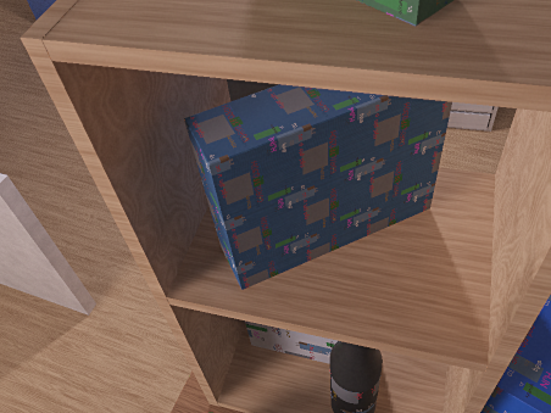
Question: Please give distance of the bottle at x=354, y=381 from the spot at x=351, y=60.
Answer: 425 millimeters.

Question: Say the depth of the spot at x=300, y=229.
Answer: 486 millimeters.

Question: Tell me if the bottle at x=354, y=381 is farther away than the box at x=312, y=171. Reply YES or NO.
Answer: YES.

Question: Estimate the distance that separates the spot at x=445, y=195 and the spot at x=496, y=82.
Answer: 337 millimeters.

